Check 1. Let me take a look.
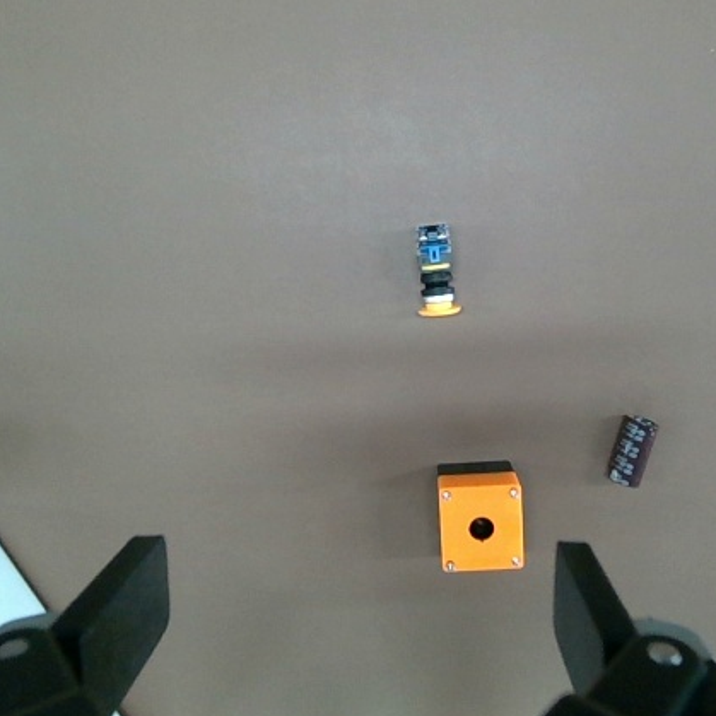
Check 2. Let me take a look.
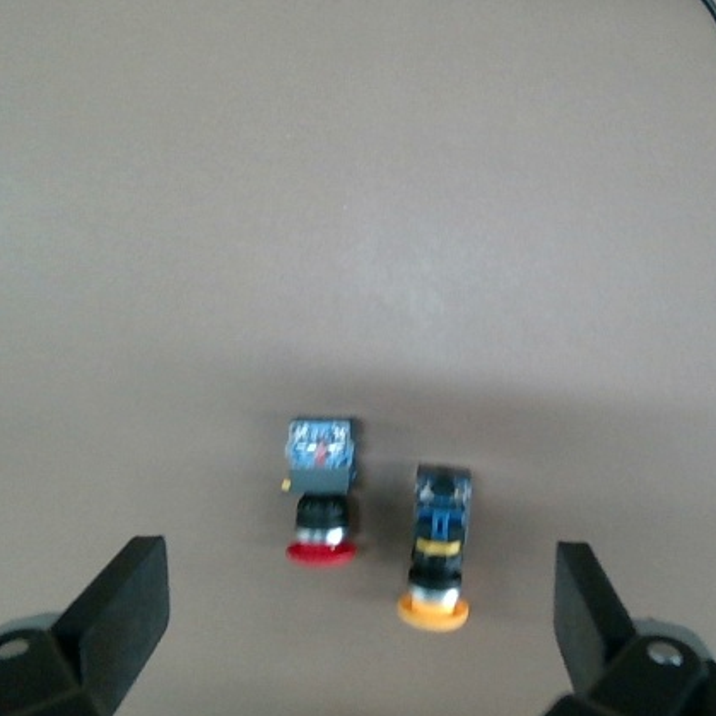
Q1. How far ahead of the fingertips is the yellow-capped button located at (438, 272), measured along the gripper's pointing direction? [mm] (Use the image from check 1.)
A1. 424 mm.

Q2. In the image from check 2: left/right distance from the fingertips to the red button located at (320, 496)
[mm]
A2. Left 36 mm.

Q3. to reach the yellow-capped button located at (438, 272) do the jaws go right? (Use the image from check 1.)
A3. Yep.

